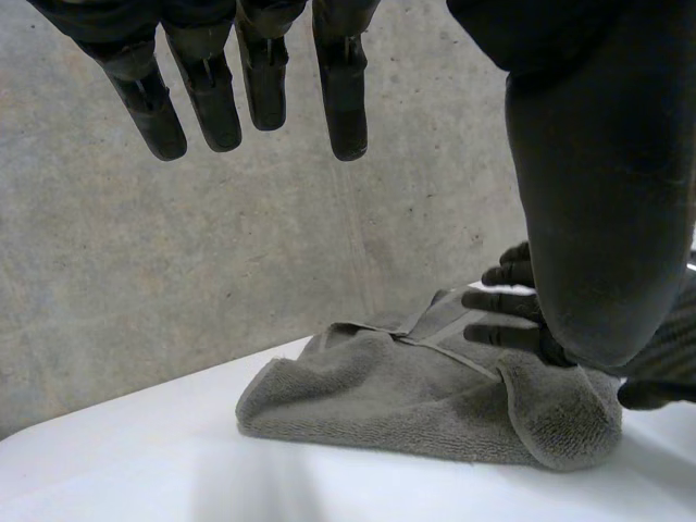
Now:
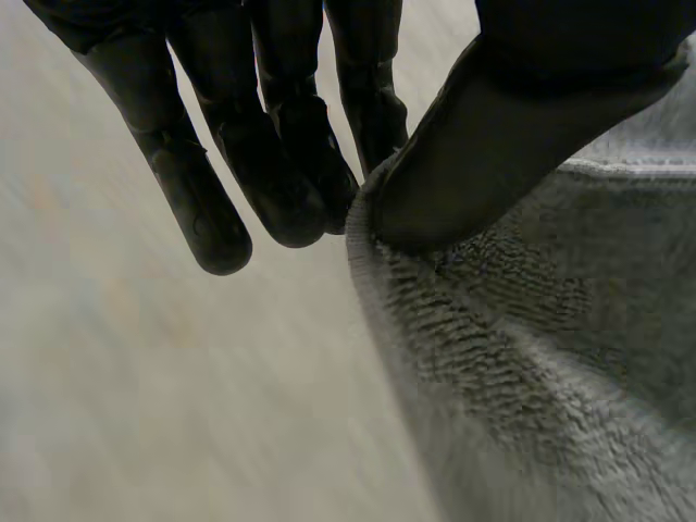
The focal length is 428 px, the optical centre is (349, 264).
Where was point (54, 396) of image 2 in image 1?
[26, 145]
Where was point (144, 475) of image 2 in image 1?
[107, 226]
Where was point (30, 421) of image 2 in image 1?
[5, 162]
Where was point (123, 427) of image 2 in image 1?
[89, 184]
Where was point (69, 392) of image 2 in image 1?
[38, 144]
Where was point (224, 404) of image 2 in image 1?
[179, 181]
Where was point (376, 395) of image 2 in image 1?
[314, 199]
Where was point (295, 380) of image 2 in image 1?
[244, 172]
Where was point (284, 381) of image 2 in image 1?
[234, 171]
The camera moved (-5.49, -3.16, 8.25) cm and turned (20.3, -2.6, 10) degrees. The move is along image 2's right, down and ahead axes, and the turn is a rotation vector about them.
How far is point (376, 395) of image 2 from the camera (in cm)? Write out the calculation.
In image 1: (314, 199)
Lens distortion: small
With the camera's turn undone = (314, 199) rotated by (-20.3, 2.6, -10) degrees = (336, 357)
Shift in x = 336 − 376 = -40 px
Pixels from centre = 336 − 349 = -13 px
Depth = (focal length × move right − pixels from centre × move ahead) ÷ shift = (428 × (-5.49) − (-13) × 8.25) ÷ (-40) = (-2349.72 − (-107.25)) ÷ (-40) = -2242.47 ÷ (-40) = 56.1 cm
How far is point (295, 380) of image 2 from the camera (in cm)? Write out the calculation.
In image 1: (244, 172)
Lens distortion: small
With the camera's turn undone = (244, 172) rotated by (-20.3, 2.6, -10) degrees = (264, 343)
Shift in y = 343 − 380 = -37 px
Pixels from centre = 343 − 264 = 79 px
Depth = (focal length × move down − pixels from centre × move ahead) ÷ shift = (428 × (-3.16) − 79 × 8.25) ÷ (-37) = (-1352.48 − 651.75) ÷ (-37) = -2004.23 ÷ (-37) = 54.2 cm
